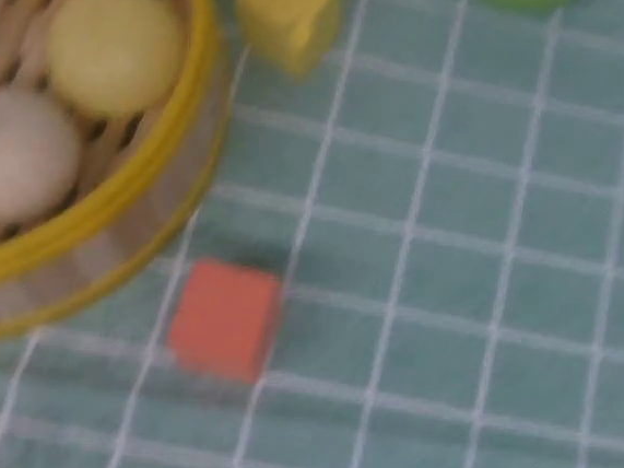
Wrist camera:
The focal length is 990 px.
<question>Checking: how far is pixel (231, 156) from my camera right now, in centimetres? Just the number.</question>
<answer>47.8</answer>
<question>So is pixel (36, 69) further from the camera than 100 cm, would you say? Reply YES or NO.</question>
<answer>NO.</answer>
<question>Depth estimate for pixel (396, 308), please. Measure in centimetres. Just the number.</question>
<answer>44.6</answer>
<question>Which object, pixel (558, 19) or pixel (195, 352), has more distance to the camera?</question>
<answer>pixel (558, 19)</answer>
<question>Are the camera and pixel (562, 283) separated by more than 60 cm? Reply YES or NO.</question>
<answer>NO.</answer>
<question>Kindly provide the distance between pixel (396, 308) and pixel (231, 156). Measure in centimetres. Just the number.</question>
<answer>10.6</answer>
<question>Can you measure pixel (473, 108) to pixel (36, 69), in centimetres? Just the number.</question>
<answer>19.7</answer>
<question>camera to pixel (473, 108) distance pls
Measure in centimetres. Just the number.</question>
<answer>48.3</answer>
